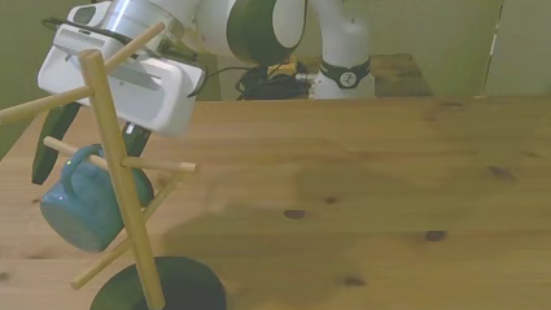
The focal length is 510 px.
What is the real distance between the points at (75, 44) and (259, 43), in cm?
21.2
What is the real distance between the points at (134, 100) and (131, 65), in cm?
4.4
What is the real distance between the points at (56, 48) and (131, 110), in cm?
14.1
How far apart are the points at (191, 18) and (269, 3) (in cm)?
10.2
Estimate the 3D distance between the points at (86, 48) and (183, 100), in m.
0.147
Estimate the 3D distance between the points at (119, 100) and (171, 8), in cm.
11.4
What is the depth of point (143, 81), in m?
0.539
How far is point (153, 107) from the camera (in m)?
0.520
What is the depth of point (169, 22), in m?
0.553
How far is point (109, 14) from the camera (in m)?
0.547
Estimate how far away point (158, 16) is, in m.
0.545
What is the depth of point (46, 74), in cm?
58.6
